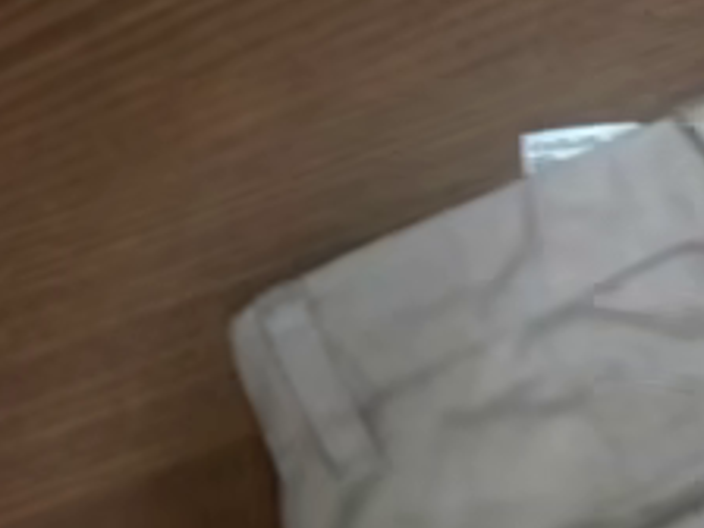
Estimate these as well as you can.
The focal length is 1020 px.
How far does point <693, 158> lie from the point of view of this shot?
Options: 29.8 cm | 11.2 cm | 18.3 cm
29.8 cm
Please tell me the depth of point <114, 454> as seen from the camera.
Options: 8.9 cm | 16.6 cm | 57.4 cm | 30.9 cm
30.9 cm
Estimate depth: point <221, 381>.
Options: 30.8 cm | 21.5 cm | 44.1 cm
30.8 cm
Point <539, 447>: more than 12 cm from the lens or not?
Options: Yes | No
Yes
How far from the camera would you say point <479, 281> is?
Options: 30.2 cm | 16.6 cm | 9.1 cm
30.2 cm
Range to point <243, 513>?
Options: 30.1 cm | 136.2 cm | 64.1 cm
30.1 cm
